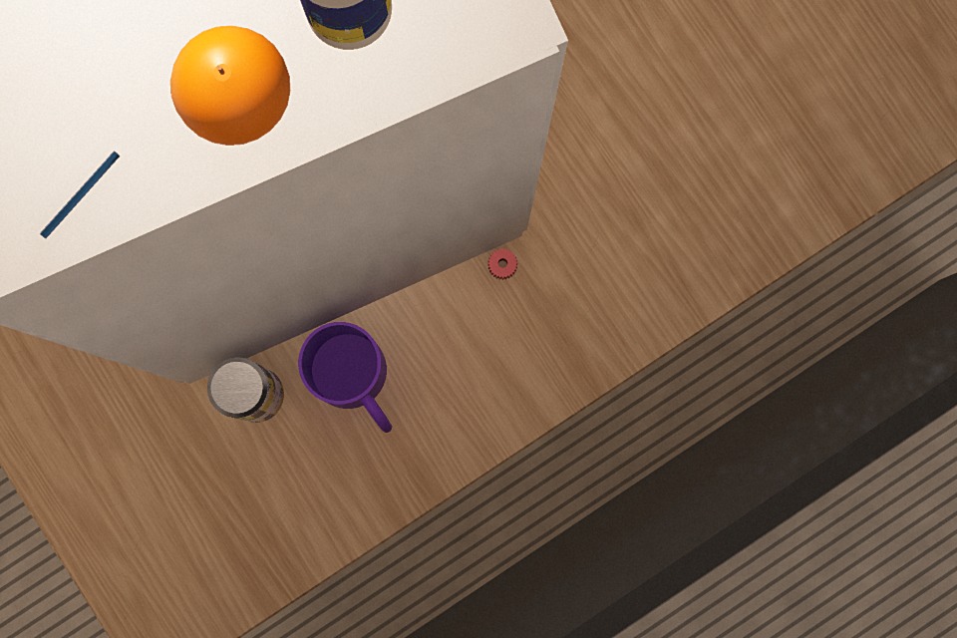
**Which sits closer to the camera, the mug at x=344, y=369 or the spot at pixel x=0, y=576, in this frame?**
the mug at x=344, y=369

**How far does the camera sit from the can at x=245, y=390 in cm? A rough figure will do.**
145 cm

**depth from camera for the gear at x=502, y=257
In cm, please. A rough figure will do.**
158 cm

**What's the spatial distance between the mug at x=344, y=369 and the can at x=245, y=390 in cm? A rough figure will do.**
15 cm

